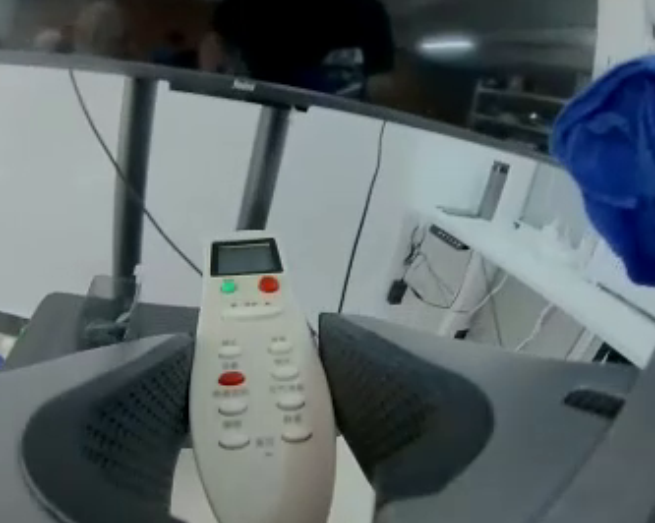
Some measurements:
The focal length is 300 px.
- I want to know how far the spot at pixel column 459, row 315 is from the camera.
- It's 1.231 m away.
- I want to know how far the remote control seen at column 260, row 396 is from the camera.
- It's 0.087 m away.
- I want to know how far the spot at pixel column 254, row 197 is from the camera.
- It's 0.433 m away.
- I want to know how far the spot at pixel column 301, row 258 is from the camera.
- It's 0.992 m away.
